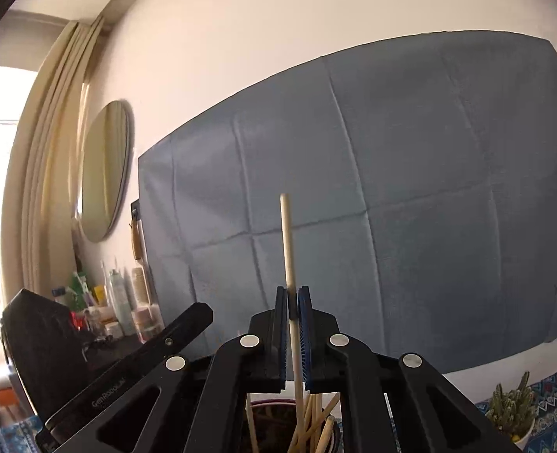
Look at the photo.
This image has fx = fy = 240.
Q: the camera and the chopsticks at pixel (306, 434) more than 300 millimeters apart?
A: no
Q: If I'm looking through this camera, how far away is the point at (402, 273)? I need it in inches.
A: 12.5 inches
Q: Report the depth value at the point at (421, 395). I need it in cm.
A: 4.7 centimeters
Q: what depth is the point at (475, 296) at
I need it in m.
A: 0.262 meters
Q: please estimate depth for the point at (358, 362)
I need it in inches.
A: 2.6 inches
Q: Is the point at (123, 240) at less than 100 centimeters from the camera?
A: yes
